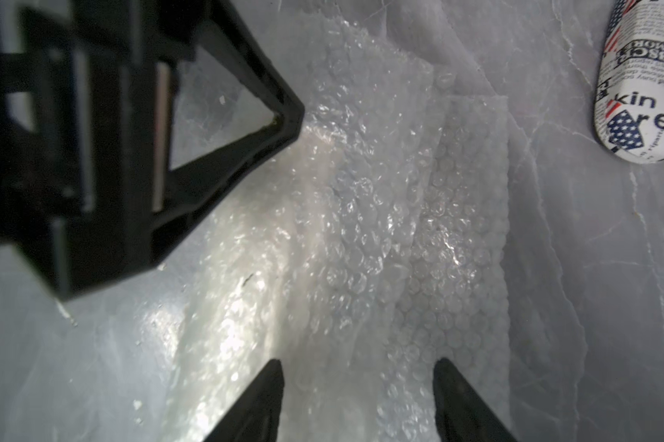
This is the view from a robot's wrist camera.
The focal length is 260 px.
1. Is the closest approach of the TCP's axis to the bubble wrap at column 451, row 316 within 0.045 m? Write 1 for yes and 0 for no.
0
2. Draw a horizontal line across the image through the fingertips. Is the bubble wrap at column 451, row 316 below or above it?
above
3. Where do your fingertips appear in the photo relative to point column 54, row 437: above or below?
above
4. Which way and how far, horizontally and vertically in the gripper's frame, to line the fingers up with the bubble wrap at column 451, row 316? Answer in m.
0.067 to the right, 0.040 down
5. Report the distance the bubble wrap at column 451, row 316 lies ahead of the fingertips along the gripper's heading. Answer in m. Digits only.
0.069
